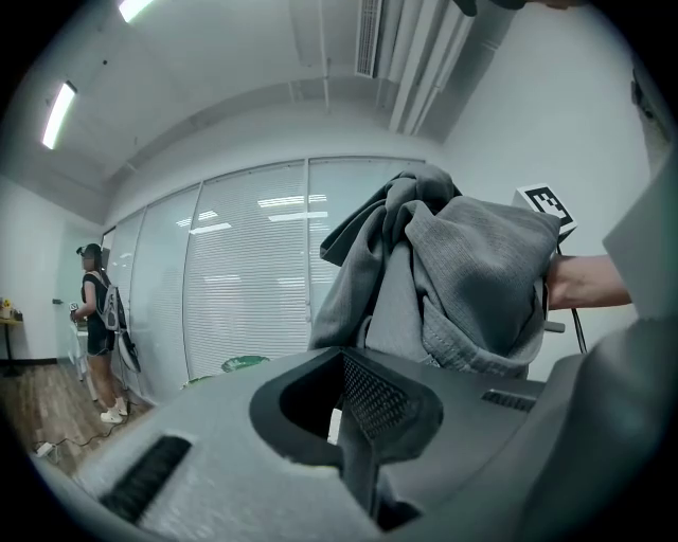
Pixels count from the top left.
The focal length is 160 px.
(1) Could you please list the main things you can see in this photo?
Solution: Grey cloth, gripper, a person, an arm, glass panels with blinds, ceiling lights, black-and-white marker, wooden floor.
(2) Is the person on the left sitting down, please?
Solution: No, the person on the left is standing.
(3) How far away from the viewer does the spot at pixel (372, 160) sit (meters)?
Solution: about 1.212 metres
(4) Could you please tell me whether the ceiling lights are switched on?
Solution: Yes, they are on.
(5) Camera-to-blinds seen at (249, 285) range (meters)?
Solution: about 1.029 metres
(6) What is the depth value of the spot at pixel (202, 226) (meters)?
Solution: about 1.110 metres
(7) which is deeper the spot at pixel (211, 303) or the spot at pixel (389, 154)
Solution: the spot at pixel (389, 154)
